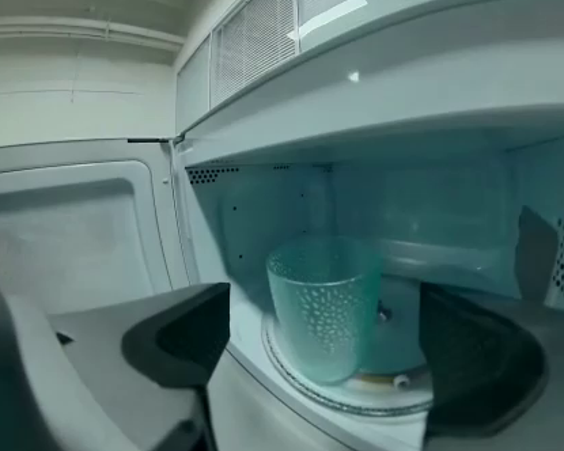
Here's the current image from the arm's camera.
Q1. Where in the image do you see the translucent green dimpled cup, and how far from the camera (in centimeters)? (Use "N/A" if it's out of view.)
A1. (325, 306), 11 cm

